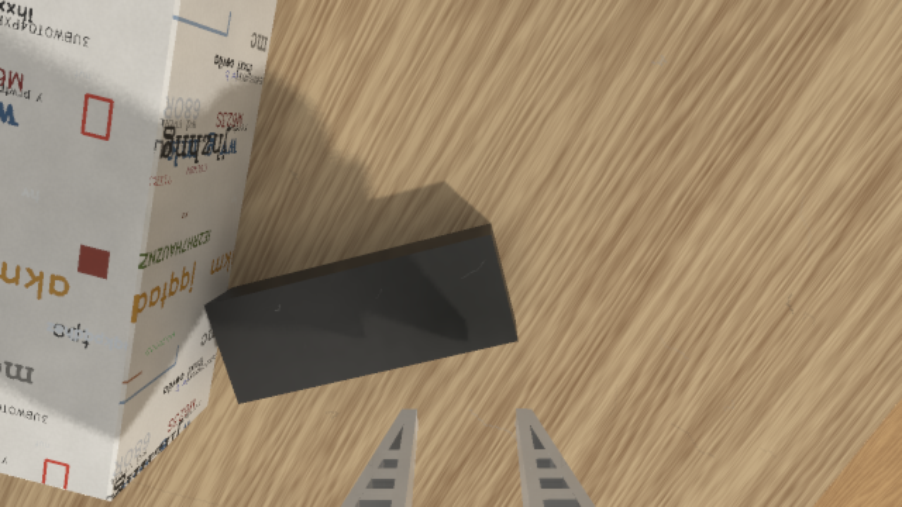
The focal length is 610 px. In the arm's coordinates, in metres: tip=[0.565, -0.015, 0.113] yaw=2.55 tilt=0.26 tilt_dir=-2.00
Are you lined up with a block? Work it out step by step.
Block: at (364, 314)
Where the gripper would land: (471, 353)
Error right in the picture ≈ -0.030 m
Error up in the picture ≈ 0.020 m
Picture right, in the arm's axes = (cos(yaw), sin(yaw)) = (cos(2.55), sin(2.55)) = (-0.830, 0.558)
Picture up, in the arm's axes = (-sin(yaw), cos(yaw)) = (-0.558, -0.830)
Move = error right × picture right + error up × picture up = -0.030 × (-0.830, 0.558) + 0.020 × (-0.558, -0.830) = (0.014, -0.033) m
Goal = tip + move = (0.565, -0.015) + (0.014, -0.033) = (0.579, -0.048) m
Length of the move = √(0.014² + (-0.033)²) = 0.036 m
Lined up (within 0.02 m)? 0.036 ≥ 0.02, so no
